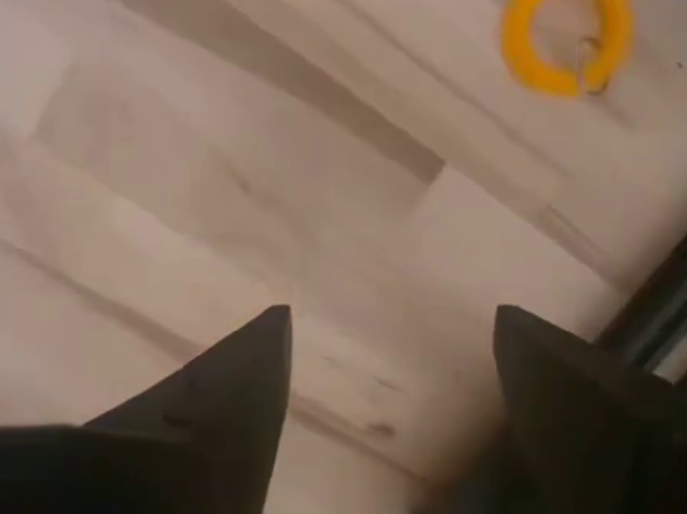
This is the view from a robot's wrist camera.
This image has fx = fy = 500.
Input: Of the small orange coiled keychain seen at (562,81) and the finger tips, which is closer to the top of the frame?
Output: The small orange coiled keychain seen at (562,81).
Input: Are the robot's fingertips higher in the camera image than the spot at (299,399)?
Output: Yes.
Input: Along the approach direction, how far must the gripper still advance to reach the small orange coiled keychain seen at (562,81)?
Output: 0.130 m.
